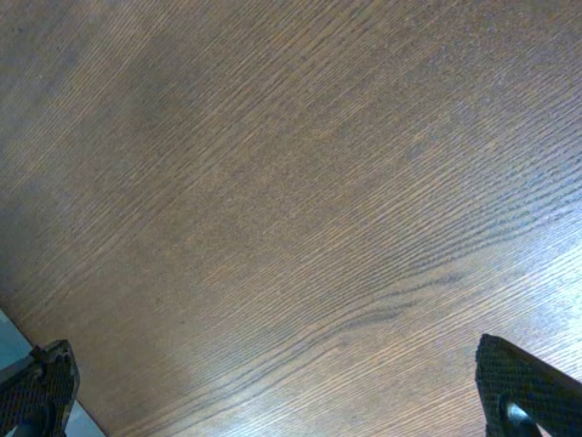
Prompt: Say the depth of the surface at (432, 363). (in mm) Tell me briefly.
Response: Approximately 294 mm.

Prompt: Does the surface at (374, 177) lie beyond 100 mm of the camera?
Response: yes

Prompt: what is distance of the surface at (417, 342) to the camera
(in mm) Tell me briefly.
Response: That's 294 mm.

